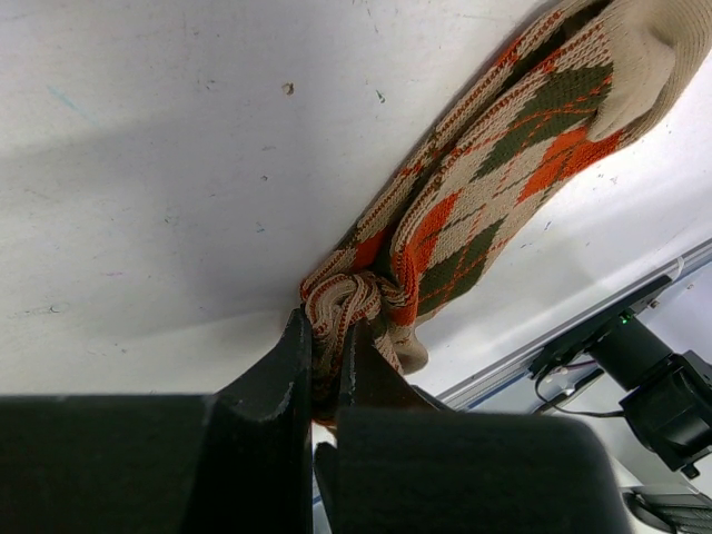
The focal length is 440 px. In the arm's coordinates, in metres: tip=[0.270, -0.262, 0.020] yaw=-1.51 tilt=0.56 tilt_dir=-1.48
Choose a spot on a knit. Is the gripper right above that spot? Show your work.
Knit: pixel (599, 69)
Where the gripper would land: (318, 294)
Error right in the picture ≈ 0.084 m
Error up in the picture ≈ 0.069 m
Picture right, in the arm's axes = (cos(yaw), sin(yaw)) = (cos(-1.51), sin(-1.51)) = (0.061, -0.998)
Picture up, in the arm's axes = (-sin(yaw), cos(yaw)) = (0.998, 0.061)
Move = error right · picture right + error up · picture up = 0.084 · (0.061, -0.998) + 0.069 · (0.998, 0.061) = (0.074, -0.080) m
Target = tip + move = (0.270, -0.262) + (0.074, -0.080) = (0.344, -0.342) m
Distance to move = √(0.074² + (-0.080)²) = 0.109 m
Lined up (within 0.02 m)? 0.109 ≥ 0.02, so no
